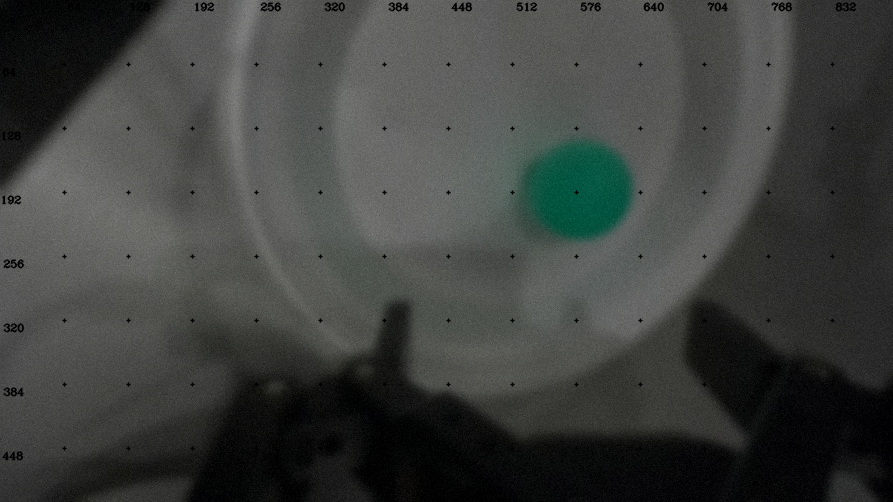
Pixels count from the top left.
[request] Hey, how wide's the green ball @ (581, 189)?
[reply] 4.0 centimetres
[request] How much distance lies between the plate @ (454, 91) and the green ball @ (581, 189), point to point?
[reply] 6.1 centimetres
